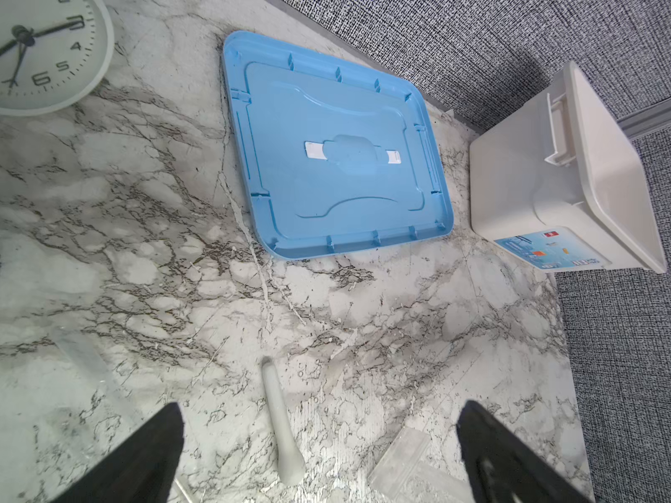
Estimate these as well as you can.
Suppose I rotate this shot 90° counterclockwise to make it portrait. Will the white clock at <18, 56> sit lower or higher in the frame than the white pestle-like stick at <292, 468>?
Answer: lower
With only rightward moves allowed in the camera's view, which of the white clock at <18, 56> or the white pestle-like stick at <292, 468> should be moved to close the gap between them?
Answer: the white clock
